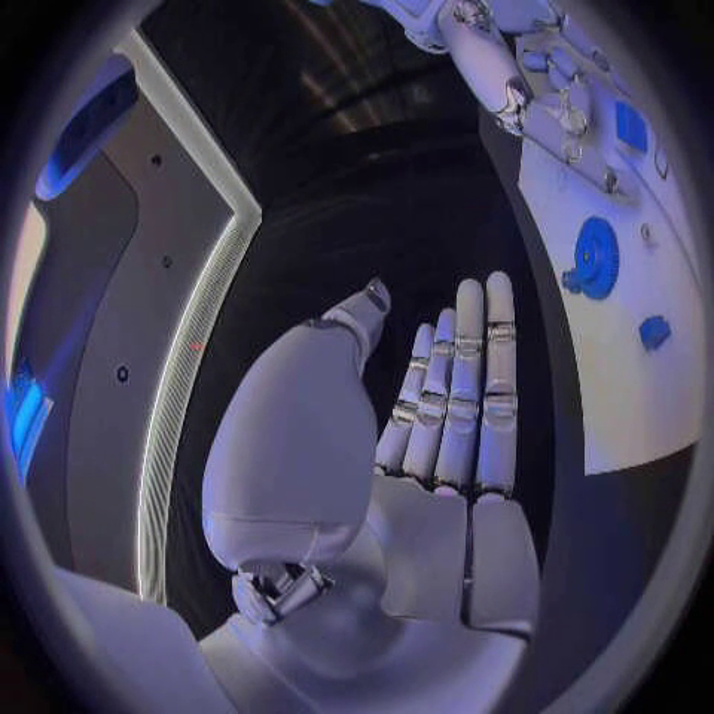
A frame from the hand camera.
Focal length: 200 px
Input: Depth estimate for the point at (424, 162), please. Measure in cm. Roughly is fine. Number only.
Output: 79
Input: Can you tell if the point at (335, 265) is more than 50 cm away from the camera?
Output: Yes.
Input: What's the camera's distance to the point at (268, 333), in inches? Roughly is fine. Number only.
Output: 35
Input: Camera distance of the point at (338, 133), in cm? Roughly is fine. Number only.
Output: 91
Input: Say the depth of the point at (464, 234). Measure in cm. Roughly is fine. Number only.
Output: 61
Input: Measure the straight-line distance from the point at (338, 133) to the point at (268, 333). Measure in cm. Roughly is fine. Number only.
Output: 102
